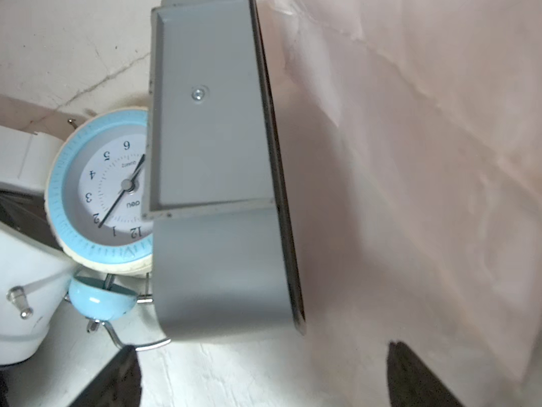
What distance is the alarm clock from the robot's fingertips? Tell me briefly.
The alarm clock sits 12.2 centimeters from the gripper's fingertips.

